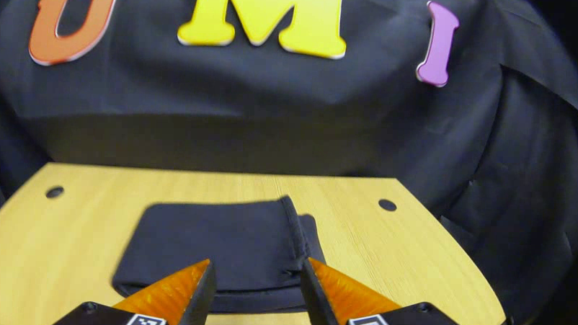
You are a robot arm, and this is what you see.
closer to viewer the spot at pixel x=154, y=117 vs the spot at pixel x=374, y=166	The spot at pixel x=154, y=117
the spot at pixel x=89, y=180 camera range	15.8 in
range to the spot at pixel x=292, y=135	20.5 in
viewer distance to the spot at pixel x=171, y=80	15.2 in
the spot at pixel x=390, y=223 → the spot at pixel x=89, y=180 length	28.5 in
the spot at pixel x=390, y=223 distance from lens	18.4 in
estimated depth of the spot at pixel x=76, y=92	12.7 in
